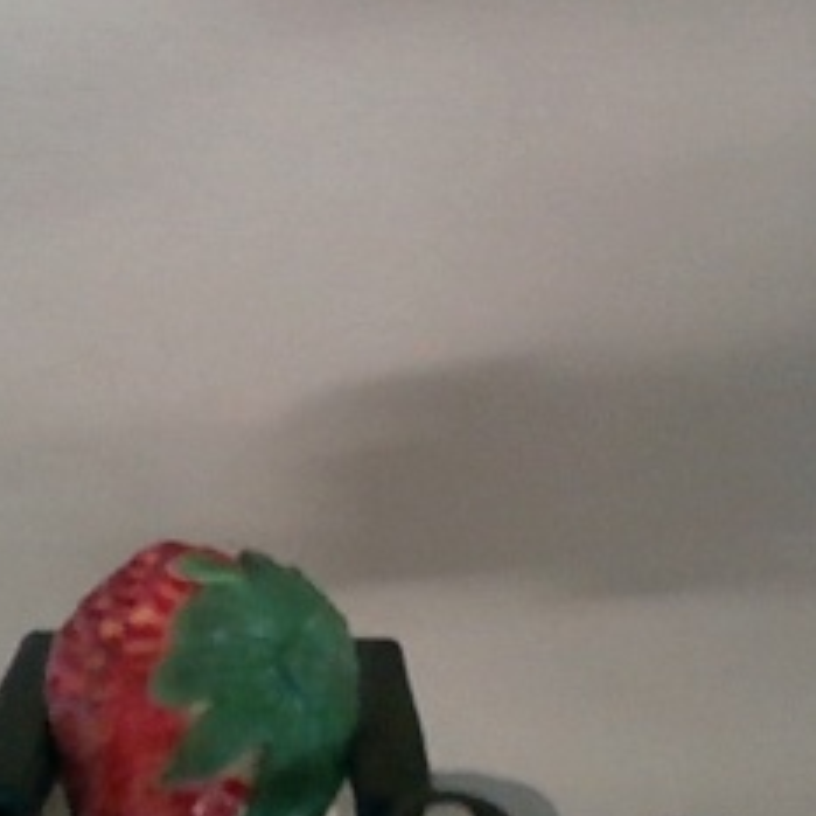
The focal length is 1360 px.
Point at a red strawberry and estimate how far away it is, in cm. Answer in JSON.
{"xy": [204, 670], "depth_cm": 12.1}
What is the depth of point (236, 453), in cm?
19.9
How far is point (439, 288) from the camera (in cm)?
18.7
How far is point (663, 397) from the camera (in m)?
0.19
